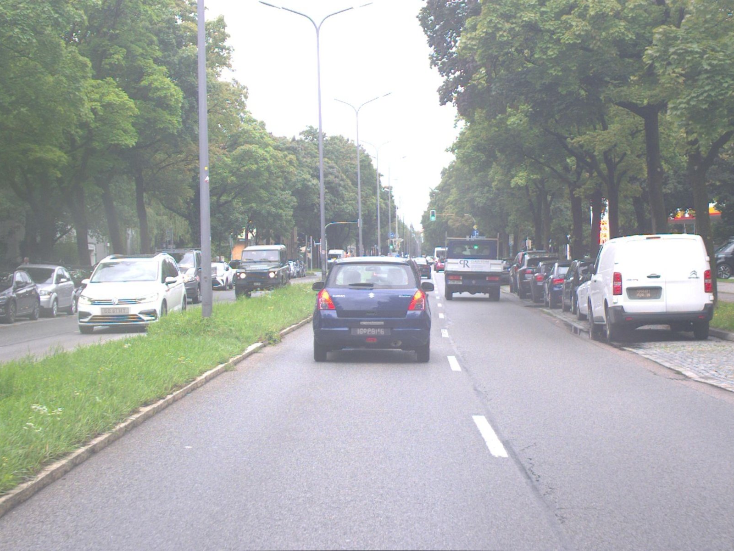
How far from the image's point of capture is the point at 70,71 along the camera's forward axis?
146ft

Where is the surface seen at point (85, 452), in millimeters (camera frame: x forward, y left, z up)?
(11186, 2002, -1254)

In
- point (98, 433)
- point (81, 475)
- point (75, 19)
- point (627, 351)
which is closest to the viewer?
point (81, 475)

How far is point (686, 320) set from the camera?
28.1 m

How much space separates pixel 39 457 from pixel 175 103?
52.7 meters

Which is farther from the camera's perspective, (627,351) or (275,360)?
(627,351)

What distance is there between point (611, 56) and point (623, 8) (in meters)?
2.21

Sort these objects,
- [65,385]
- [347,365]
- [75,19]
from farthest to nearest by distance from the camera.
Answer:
[75,19], [347,365], [65,385]

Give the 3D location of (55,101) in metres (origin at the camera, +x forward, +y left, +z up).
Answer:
(42.90, 8.51, 4.72)

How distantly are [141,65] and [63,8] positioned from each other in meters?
20.6

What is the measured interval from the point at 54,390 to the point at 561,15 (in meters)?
22.9

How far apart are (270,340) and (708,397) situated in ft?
32.6

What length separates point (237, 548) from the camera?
8.21m

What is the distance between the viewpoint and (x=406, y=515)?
9207mm

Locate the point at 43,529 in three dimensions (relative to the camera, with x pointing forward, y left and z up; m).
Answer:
(8.67, 1.79, -1.39)

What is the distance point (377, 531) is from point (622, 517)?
161 cm

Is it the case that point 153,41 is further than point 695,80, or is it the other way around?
point 153,41

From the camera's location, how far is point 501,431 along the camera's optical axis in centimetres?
1379

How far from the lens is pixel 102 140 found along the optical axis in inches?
2219

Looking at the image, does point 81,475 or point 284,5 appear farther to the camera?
point 284,5

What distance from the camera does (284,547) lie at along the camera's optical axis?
824 cm

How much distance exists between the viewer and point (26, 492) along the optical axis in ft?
30.8

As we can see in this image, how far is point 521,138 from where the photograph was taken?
61173 mm
